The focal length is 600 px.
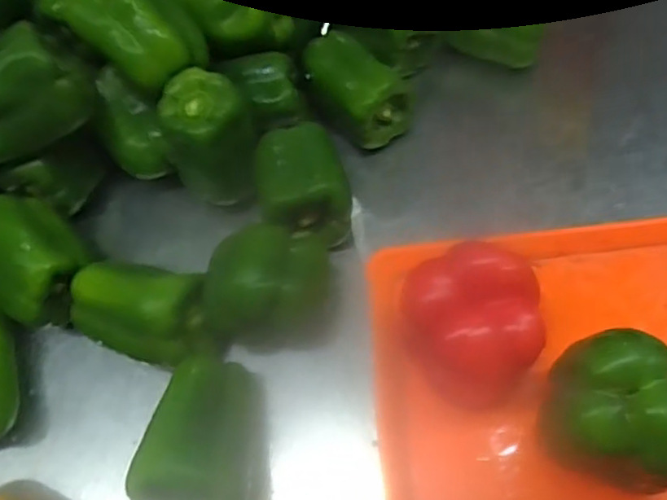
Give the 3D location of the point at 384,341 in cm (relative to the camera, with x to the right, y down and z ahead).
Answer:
(3.2, 5.7, 37.5)

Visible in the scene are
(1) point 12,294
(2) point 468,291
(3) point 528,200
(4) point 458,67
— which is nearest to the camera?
(2) point 468,291

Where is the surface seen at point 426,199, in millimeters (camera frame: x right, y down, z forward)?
(89, -48, 571)

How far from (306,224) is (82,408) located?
23.9 centimetres

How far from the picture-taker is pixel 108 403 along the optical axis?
1.684 feet

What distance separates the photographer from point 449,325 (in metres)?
0.307

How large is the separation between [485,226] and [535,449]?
243 millimetres

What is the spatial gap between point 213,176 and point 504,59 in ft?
1.008

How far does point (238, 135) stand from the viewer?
52.8 cm

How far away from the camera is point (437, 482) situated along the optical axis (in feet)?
1.128

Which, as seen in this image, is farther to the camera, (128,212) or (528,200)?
(128,212)

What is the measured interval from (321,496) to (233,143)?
31.2cm

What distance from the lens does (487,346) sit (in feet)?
0.990

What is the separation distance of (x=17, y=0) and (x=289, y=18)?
0.870 feet

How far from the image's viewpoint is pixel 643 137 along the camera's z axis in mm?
577

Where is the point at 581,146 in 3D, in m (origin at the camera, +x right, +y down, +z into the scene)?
(0.248, -0.104, 0.585)

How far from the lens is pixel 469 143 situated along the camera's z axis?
585 millimetres

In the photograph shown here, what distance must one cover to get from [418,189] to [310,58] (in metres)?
0.166

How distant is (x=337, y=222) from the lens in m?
0.531

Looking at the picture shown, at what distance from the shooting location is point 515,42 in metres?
0.584

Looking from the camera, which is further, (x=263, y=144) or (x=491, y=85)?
(x=491, y=85)

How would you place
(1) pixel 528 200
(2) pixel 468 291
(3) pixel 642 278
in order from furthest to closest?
(1) pixel 528 200
(3) pixel 642 278
(2) pixel 468 291

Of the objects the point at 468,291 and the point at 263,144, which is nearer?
the point at 468,291
